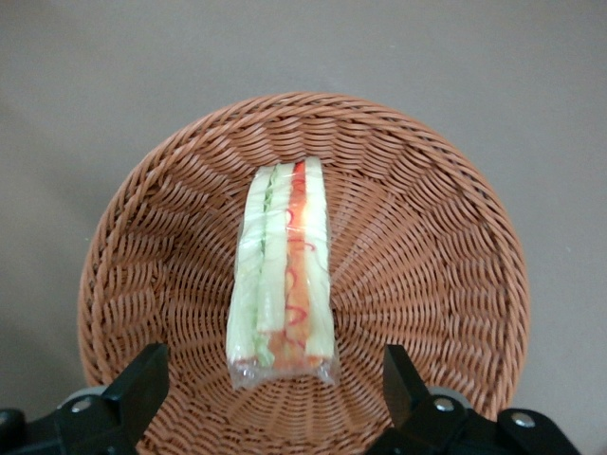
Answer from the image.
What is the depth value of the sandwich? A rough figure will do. 185 mm
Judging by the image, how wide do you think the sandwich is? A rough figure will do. 49 mm
